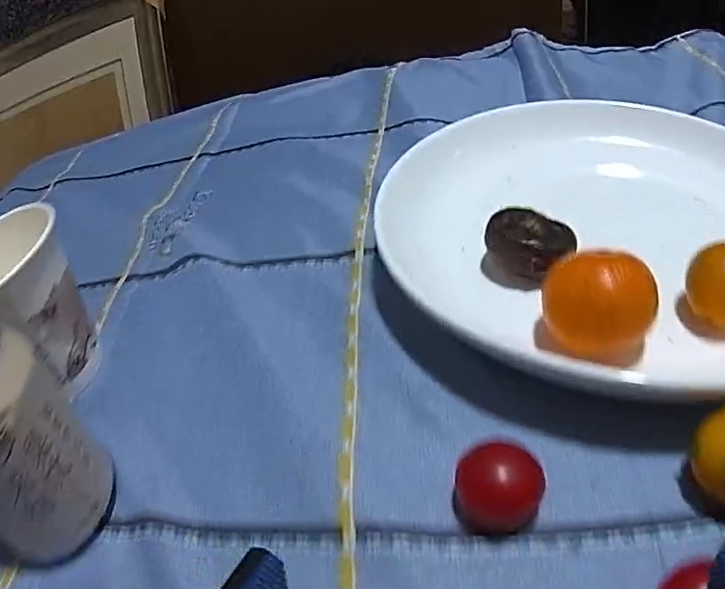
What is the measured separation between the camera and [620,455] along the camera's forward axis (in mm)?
198

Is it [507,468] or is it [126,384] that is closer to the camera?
[507,468]

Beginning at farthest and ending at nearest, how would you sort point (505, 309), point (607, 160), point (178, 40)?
point (178, 40), point (607, 160), point (505, 309)

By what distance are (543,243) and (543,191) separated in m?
0.087

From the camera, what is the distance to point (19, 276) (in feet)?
0.759

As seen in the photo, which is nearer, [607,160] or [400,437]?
[400,437]

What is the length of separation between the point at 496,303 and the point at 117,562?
197 millimetres

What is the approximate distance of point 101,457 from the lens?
0.756ft

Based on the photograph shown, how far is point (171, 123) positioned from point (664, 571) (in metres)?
0.551

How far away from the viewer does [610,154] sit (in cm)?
34.9

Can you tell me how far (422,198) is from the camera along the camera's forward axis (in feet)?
1.027

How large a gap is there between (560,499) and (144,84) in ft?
3.969

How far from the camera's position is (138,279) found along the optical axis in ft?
1.144

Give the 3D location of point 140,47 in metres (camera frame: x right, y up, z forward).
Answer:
(-0.481, 0.522, 1.109)

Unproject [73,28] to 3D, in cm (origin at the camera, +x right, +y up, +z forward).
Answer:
(-65.0, 59.3, 109.3)

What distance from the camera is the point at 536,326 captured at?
0.817ft

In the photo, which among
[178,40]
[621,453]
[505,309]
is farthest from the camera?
[178,40]

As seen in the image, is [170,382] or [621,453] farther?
[170,382]

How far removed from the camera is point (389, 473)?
0.212m

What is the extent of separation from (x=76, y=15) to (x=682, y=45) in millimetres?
1180

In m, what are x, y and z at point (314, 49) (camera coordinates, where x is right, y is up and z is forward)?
(-0.121, 0.516, 1.179)

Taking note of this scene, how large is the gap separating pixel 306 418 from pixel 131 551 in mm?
92

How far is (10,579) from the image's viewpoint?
203 millimetres
